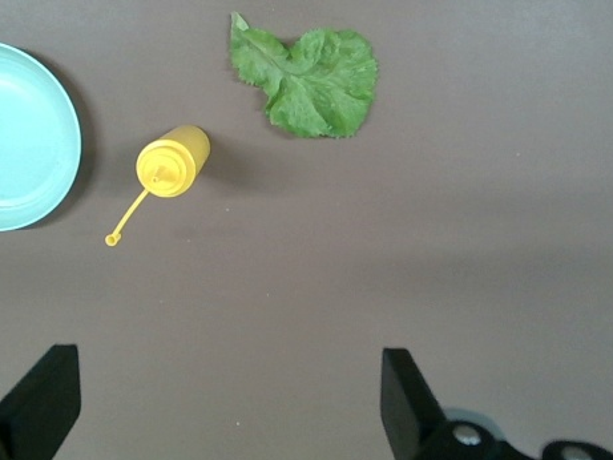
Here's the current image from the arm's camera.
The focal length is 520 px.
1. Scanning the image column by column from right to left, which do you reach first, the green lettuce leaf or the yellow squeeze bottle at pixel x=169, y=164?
the green lettuce leaf
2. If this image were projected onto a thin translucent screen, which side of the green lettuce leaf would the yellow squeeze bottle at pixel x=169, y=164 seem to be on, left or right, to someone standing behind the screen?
right
